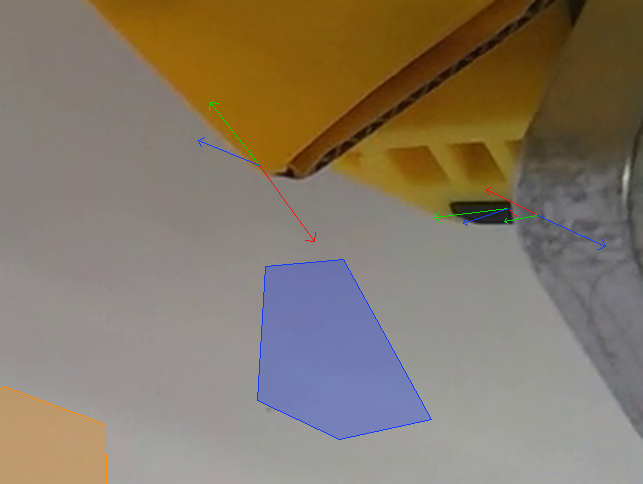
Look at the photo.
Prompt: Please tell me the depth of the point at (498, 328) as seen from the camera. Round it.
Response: ~28 cm.

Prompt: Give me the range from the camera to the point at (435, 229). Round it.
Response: ~25 cm.

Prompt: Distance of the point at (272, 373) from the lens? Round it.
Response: ~26 cm.

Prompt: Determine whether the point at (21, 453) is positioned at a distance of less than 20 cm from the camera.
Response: No.

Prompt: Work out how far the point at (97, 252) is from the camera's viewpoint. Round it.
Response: ~22 cm.

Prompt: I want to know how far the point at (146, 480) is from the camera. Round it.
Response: ~27 cm.

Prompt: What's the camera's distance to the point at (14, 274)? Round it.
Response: ~22 cm.

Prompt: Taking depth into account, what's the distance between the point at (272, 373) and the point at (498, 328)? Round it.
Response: ~7 cm.

